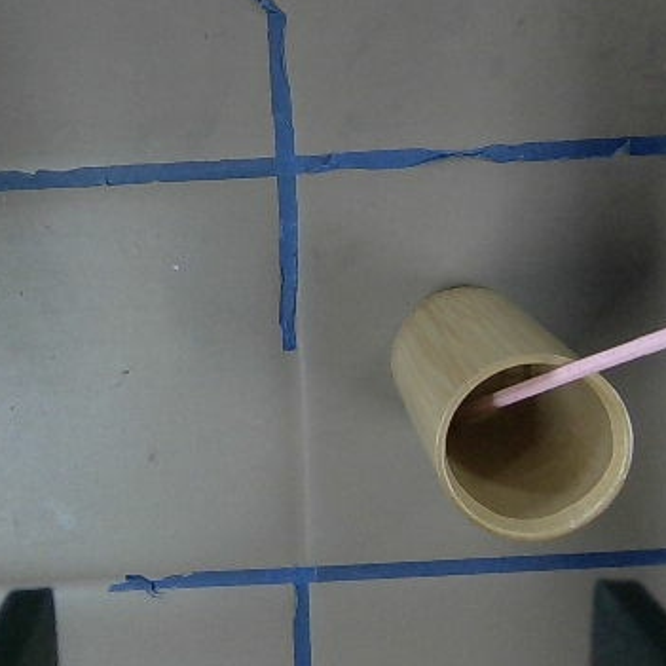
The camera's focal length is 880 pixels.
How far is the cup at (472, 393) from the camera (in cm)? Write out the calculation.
Real span ~ 13.8 cm
Endpoints: (398, 331), (606, 507)
Span in the image = sqrt((606 - 398)**2 + (507 - 331)**2) = 272 px
Depth = focal length * real span / span in the image = 880 * 13.8 / 272 = 44.6 cm
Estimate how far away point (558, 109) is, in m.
0.456
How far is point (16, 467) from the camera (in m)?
0.499
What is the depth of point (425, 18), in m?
0.446
